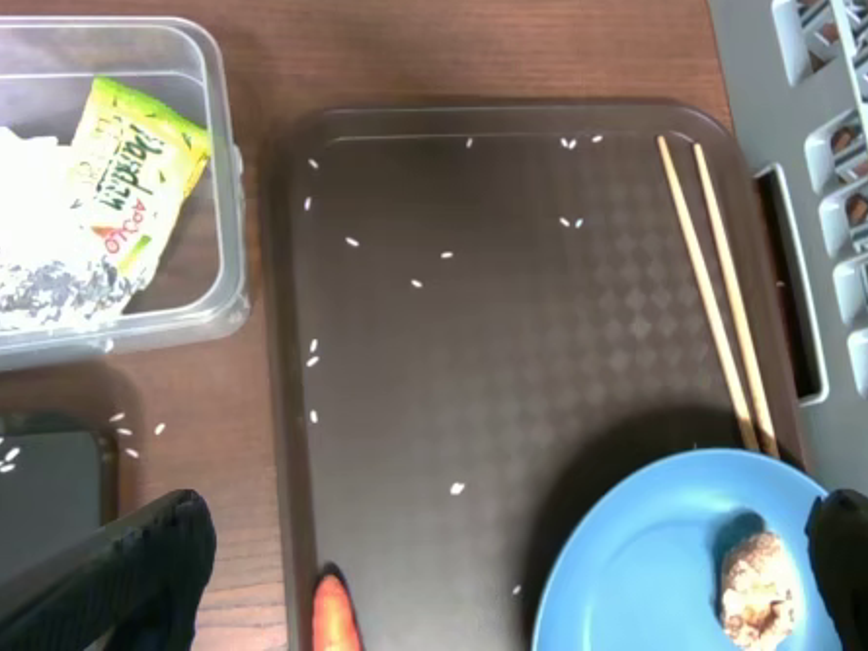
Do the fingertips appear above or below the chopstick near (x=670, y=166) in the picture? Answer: Below.
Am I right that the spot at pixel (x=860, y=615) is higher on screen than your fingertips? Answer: No.
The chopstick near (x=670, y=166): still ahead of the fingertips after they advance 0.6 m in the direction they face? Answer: No.
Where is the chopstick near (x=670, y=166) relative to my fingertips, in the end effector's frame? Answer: Right: 9.9 cm / down: 3.0 cm / forward: 33.7 cm.
